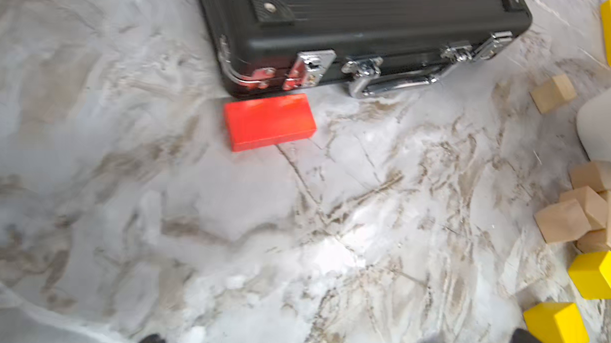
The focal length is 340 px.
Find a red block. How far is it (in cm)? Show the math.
Location: (264, 122)
Opposite edges: (228, 128), (311, 112)
Apparent size = sqrt((311 - 228)^2 + (128 - 112)^2) = 85 px
Physical size ≈ 6.0 cm
Distance from the camera = focal length * physical size / apparent size = 340 * 6.0 / 85 = 24.0 cm
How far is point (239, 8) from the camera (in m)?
0.20
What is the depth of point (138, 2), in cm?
24.0
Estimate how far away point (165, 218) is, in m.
0.20
